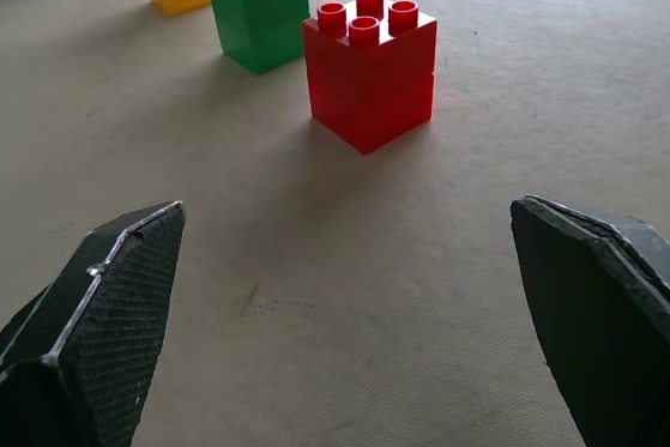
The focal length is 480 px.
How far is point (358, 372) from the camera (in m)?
0.108
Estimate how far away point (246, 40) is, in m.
0.202
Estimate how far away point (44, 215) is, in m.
0.158
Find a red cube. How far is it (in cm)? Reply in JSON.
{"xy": [370, 47], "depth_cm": 14.2}
